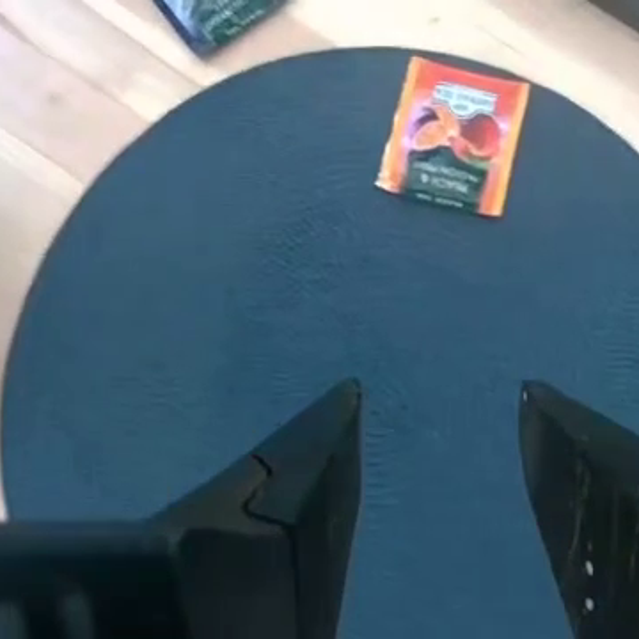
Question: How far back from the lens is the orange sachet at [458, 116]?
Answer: 12.1 inches

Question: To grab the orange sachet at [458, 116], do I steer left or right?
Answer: Right

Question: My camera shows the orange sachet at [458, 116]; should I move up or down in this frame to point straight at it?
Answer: Up

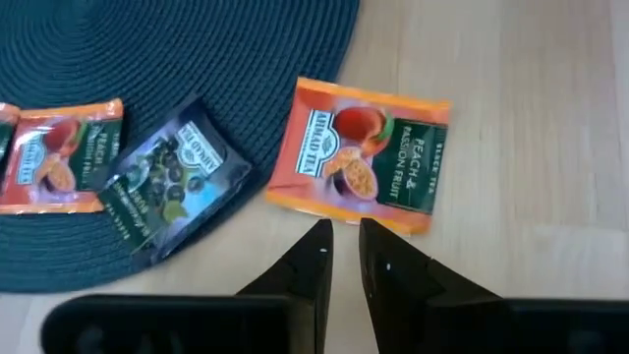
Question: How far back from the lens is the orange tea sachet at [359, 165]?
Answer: 5.9 inches

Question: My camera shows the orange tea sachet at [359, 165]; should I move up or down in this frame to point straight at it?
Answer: Up

